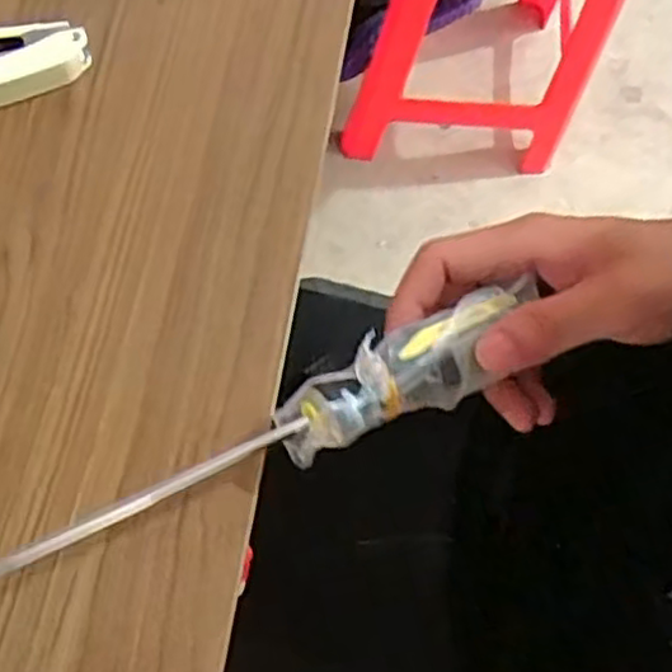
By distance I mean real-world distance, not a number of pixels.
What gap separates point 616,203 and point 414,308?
3.313ft

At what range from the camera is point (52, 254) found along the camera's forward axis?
374mm

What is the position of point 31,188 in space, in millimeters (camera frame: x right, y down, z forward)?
(-150, -73, 383)

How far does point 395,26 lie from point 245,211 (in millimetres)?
756

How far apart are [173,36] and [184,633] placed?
0.31 meters

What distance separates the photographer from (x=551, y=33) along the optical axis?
1.35 m

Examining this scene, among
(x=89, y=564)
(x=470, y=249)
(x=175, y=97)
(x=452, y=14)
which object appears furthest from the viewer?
(x=452, y=14)

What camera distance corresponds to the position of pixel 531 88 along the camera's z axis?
132.8cm

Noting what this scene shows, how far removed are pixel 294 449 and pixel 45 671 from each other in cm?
13.6

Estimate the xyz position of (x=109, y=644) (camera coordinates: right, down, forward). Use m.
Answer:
(-0.091, 0.126, 0.311)

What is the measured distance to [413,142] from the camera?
4.164 feet

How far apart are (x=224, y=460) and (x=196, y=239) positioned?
0.12 metres

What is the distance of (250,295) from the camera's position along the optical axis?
0.38m

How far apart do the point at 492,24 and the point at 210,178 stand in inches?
43.00

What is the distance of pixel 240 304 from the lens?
381 millimetres

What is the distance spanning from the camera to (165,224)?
38.8 centimetres

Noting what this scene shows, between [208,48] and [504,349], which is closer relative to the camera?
[504,349]

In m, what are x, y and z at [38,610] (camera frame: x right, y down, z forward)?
(-0.121, 0.112, 0.309)

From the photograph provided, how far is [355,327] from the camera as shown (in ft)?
1.76

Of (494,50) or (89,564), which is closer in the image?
(89,564)

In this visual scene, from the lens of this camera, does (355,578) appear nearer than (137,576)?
No

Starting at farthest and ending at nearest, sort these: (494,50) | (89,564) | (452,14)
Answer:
(494,50) > (452,14) > (89,564)

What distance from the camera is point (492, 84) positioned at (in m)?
1.42
